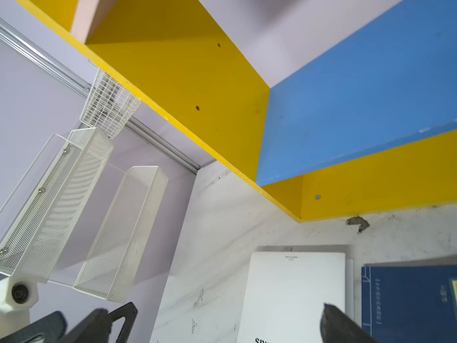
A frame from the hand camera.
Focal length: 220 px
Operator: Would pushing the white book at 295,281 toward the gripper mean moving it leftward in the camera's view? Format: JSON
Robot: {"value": "yes"}
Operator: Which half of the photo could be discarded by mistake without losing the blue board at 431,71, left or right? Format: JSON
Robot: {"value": "left"}
